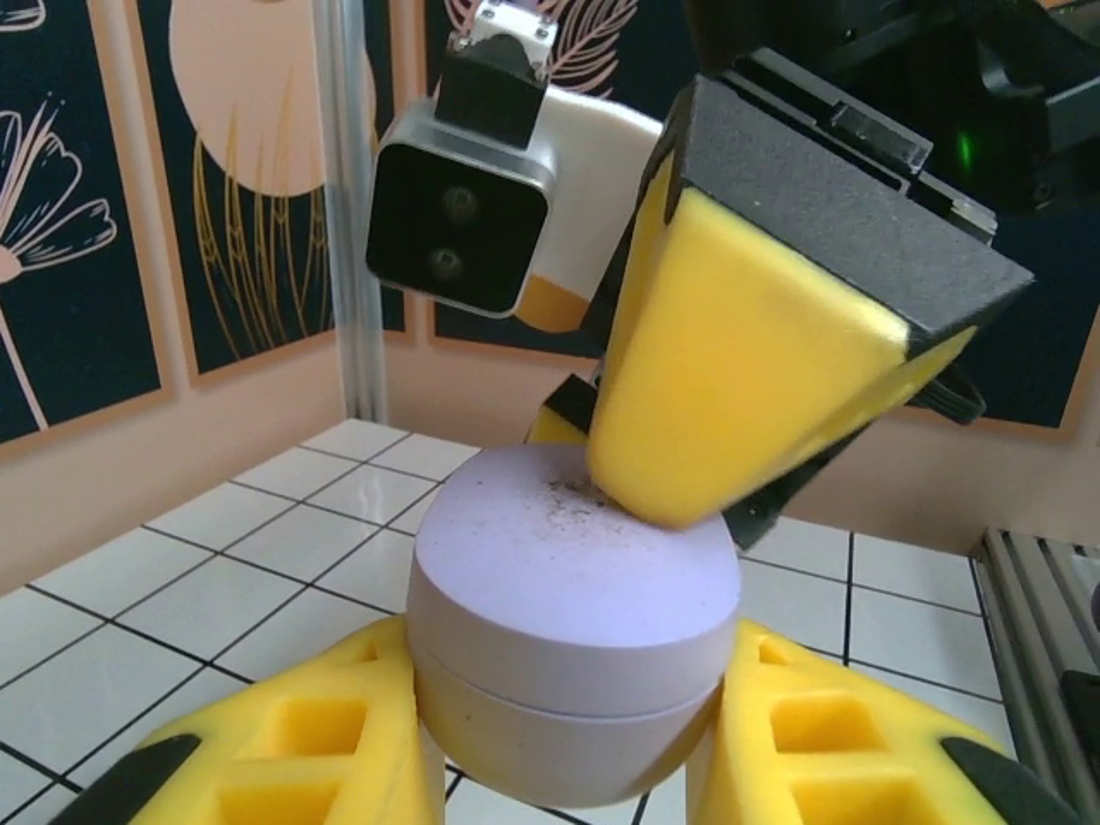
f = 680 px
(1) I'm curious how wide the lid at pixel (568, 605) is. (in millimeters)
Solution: 35 millimeters
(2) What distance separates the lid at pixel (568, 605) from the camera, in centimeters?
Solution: 6.7 centimeters
